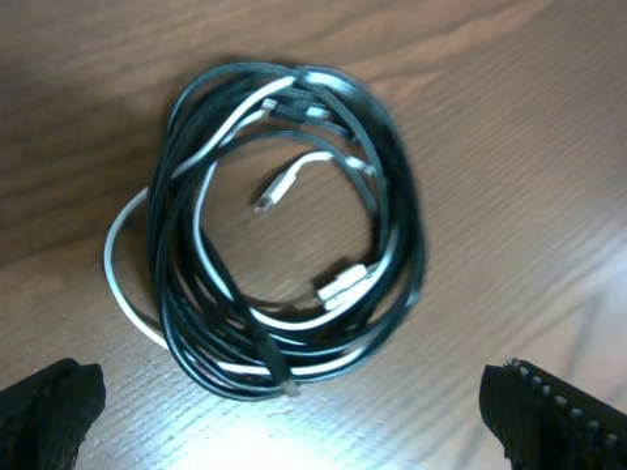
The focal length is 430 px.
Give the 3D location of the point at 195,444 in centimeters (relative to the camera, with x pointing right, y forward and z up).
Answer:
(-5.3, 18.7, -9.4)

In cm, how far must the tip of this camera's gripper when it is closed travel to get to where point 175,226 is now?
11.0

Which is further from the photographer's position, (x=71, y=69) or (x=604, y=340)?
(x=604, y=340)

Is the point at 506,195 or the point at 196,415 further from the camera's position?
the point at 506,195

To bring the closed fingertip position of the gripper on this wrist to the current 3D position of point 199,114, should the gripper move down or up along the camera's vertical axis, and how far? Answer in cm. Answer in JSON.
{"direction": "up", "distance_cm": 8.8}

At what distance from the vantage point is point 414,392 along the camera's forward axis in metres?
0.232

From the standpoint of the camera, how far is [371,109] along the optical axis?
223 millimetres

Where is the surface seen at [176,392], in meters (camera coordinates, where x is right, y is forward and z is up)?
(-0.061, 0.187, -0.071)

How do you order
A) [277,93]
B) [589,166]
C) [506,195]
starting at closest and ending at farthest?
[277,93], [506,195], [589,166]

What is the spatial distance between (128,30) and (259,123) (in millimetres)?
75

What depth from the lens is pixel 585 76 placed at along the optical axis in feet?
1.036

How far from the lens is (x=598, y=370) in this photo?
0.933ft

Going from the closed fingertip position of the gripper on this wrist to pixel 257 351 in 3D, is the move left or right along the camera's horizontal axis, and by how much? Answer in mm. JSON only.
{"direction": "left", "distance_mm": 19}

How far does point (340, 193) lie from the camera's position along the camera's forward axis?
230 millimetres

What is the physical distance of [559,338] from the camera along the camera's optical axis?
10.82 inches

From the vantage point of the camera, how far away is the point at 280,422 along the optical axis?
0.665 ft

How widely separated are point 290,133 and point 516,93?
0.168 m

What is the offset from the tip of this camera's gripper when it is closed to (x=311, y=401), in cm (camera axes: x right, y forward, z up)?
(0.4, 11.5, -4.9)

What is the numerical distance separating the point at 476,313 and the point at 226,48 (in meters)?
0.203

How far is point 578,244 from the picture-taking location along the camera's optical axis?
291mm

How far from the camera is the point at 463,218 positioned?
0.258 m

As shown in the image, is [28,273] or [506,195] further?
[506,195]

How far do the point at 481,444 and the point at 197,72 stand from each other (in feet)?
0.835

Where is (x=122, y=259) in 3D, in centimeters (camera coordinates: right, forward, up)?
(-8.6, 18.5, -1.1)

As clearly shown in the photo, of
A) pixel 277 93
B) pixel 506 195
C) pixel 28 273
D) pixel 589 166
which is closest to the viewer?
pixel 28 273

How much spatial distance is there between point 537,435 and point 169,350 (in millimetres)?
138

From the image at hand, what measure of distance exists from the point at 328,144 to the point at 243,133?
45 mm
